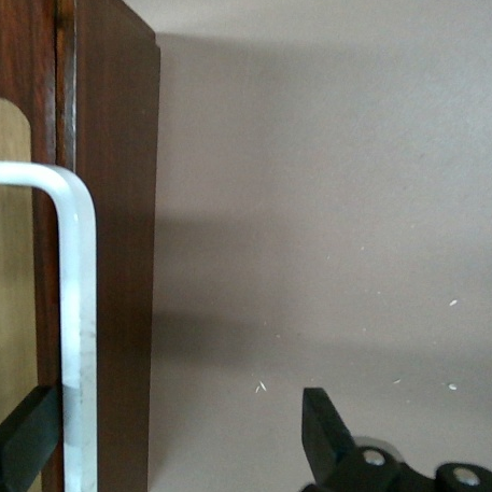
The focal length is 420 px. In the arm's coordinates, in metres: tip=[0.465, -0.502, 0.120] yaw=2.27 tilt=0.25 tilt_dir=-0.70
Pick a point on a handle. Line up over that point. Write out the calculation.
Handle: pixel (71, 198)
Spot straight below the gripper: (237, 315)
Offset right in the picture ≈ -0.029 m
Offset up in the picture ≈ 0.083 m
Picture right, in the arm's axes = (cos(yaw), sin(yaw)) = (cos(2.27), sin(2.27)) = (-0.644, 0.765)
Picture up, in the arm's axes = (-sin(yaw), cos(yaw)) = (-0.765, -0.644)
Move = offset right * picture right + offset up * picture up = -0.029 * (-0.644, 0.765) + 0.083 * (-0.765, -0.644) = (-0.045, -0.076) m
Goal = tip + move = (0.465, -0.502) + (-0.045, -0.076) = (0.420, -0.578) m
Distance to move = sqrt((-0.045)^2 + (-0.076)^2) = 0.088 m
Lined up to begin with (within 0.02 m)? 0.088 >= 0.02, so no
